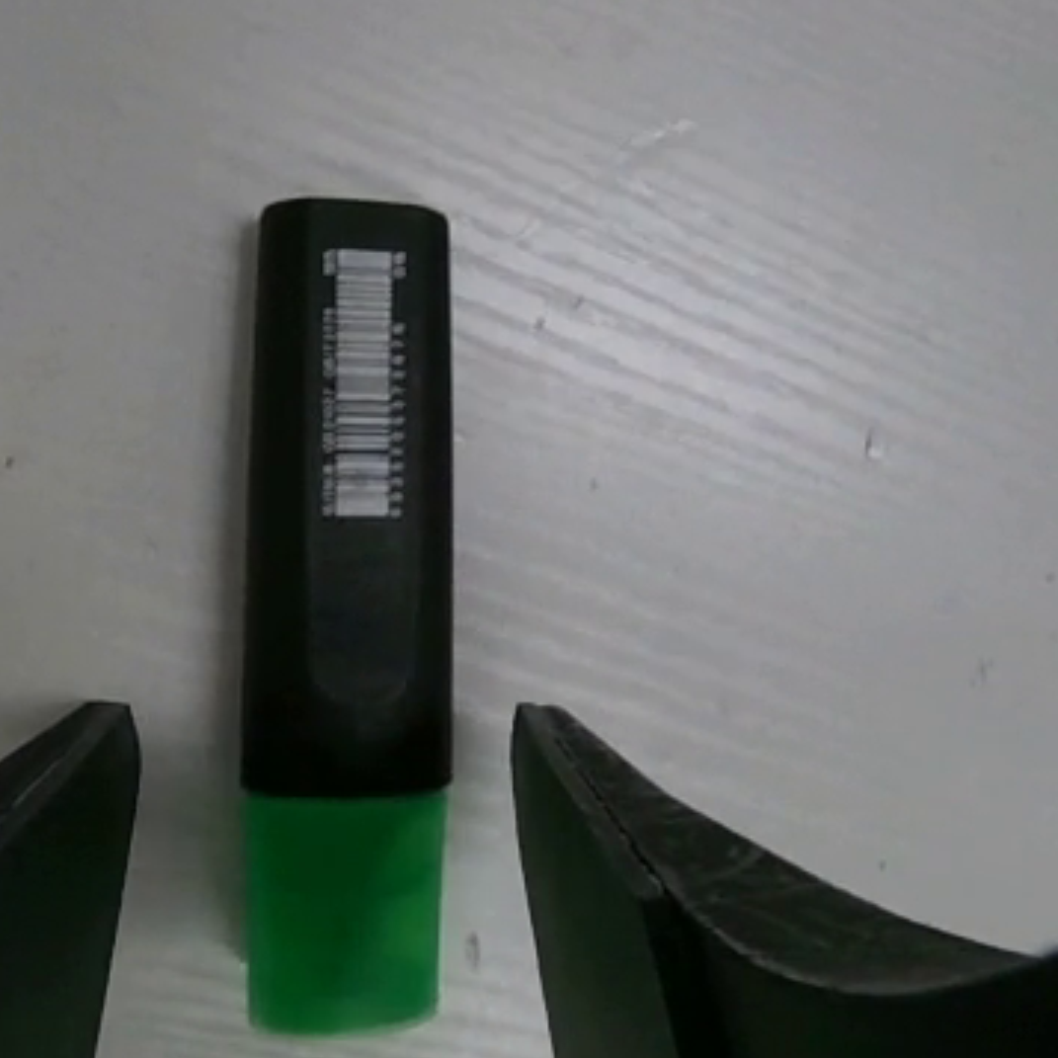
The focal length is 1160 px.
Input: How long is the green-tipped black marker at x=348, y=523 in reality in centimetres? Reply in plain English.
Output: The maximum extent of the green-tipped black marker at x=348, y=523 is roughly 10.5 centimetres.
Input: The green-tipped black marker at x=348, y=523 — depth in centimetres? Reply in plain English.
Output: The green-tipped black marker at x=348, y=523 is at a depth of 14.0 centimetres.
Input: Could you tell me whether the green-tipped black marker at x=348, y=523 would fit into a gap 5.8 centimetres wide?
Output: yes
